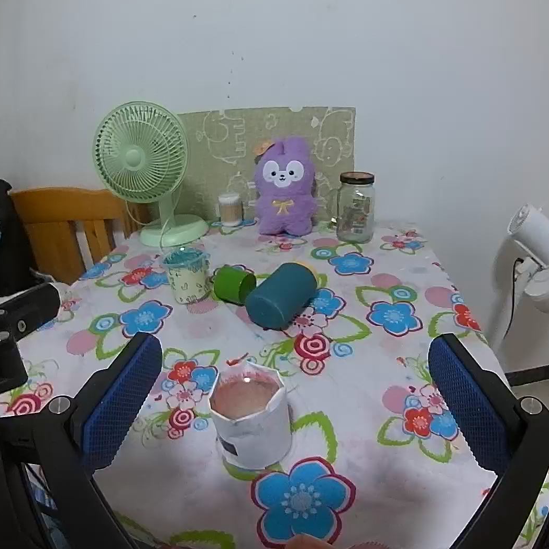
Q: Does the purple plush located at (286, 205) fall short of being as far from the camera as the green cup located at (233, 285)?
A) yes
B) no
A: B) no
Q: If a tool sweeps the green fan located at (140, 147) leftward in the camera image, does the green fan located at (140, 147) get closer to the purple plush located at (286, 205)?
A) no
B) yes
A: A) no
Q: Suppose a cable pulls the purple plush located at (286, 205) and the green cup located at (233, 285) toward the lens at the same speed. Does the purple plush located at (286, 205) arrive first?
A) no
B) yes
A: A) no
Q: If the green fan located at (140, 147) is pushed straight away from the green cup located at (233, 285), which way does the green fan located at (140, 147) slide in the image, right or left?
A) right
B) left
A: B) left
